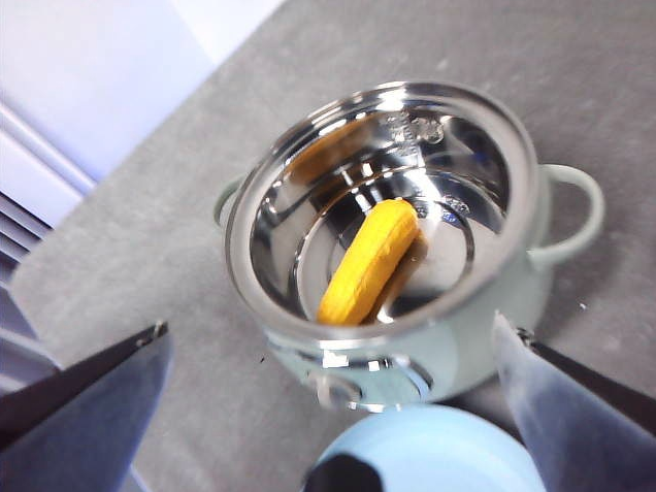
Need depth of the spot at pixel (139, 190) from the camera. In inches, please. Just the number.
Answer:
27.8
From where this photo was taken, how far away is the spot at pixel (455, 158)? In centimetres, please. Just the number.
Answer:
39.5
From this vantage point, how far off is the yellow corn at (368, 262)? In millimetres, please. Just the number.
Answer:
367
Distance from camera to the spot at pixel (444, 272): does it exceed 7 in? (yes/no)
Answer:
Yes
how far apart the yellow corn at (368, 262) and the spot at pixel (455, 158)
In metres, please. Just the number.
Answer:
0.120
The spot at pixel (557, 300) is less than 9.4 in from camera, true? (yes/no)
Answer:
No
